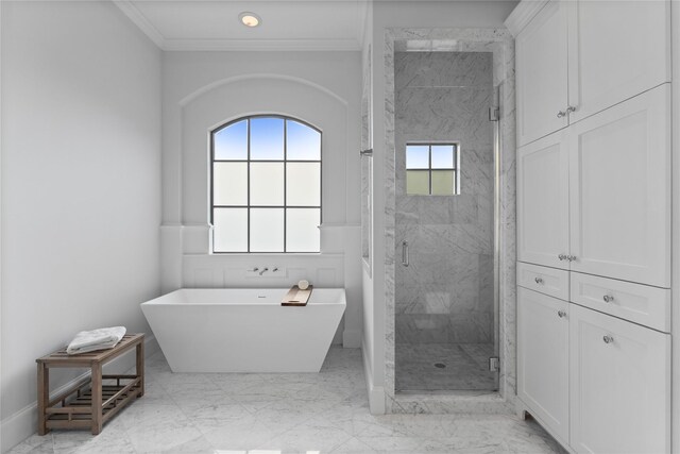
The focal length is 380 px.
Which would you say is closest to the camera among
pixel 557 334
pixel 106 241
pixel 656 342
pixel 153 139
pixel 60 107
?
pixel 656 342

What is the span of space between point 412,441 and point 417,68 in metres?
2.29

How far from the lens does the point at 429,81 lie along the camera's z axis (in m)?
2.62

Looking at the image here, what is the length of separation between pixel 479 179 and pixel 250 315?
1.93m

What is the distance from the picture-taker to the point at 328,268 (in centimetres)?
367

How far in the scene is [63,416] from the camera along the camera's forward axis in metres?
2.18

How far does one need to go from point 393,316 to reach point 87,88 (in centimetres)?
258

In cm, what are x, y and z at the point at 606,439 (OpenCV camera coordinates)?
(109, 87, 156)

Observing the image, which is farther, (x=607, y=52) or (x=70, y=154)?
(x=70, y=154)

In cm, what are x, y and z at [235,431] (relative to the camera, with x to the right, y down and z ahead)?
(-59, 115, 214)

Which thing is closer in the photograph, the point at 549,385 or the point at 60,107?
the point at 549,385

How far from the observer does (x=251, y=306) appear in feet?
9.41

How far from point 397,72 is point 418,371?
203 centimetres

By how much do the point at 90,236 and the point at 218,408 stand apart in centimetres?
147

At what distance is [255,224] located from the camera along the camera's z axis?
3.93 meters

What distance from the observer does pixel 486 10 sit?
2.33 meters

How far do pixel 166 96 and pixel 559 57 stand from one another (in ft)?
10.9

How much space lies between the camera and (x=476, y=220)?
8.38ft

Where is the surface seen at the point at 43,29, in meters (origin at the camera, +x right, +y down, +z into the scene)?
(-1.74, -1.16, 2.22)

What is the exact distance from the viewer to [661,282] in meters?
1.30

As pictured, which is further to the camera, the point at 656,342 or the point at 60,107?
the point at 60,107

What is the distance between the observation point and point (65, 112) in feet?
7.87

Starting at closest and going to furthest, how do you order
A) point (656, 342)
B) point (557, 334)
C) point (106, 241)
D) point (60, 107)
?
point (656, 342) → point (557, 334) → point (60, 107) → point (106, 241)
